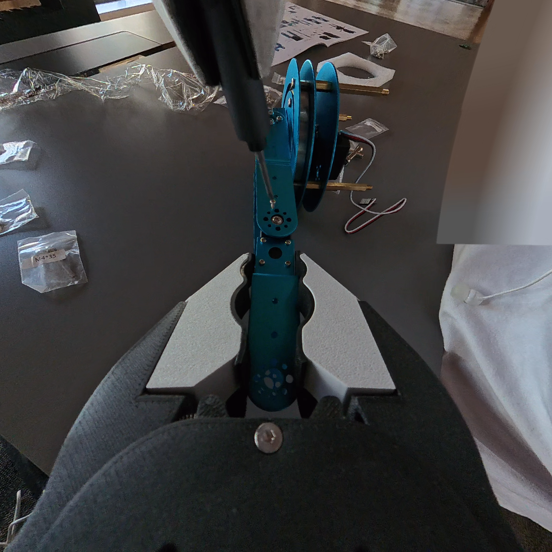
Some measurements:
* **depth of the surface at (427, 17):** 4570 millimetres
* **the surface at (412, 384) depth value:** 64 millimetres
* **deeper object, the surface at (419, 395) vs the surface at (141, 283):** the surface at (141, 283)
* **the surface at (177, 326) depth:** 83 millimetres
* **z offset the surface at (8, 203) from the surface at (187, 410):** 160 millimetres
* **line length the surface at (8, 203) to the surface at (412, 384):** 349 millimetres
